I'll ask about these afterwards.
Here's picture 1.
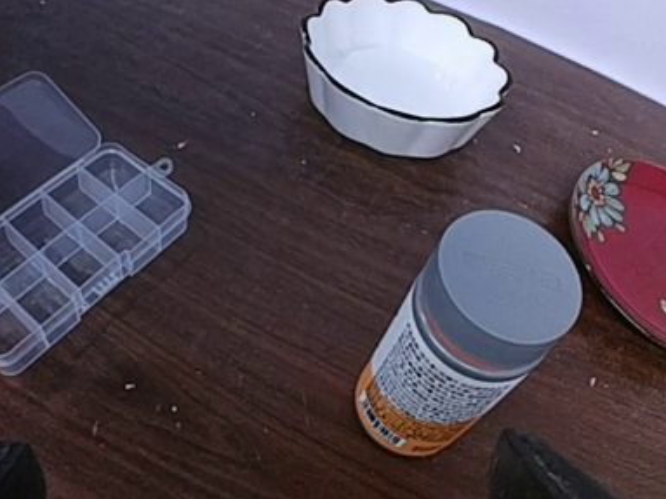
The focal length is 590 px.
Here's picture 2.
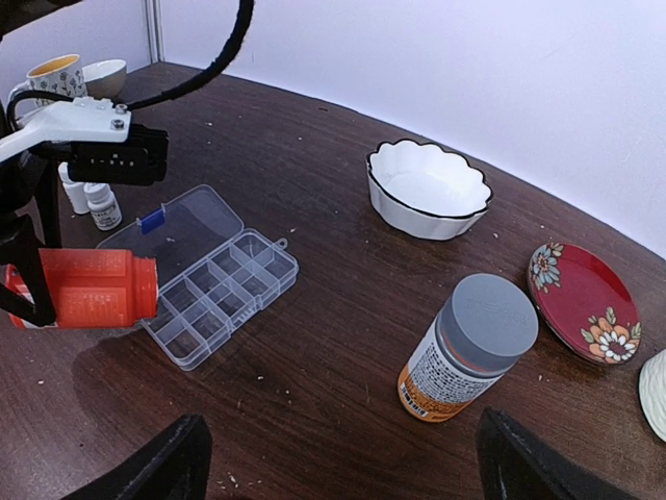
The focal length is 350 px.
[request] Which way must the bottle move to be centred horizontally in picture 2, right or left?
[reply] right
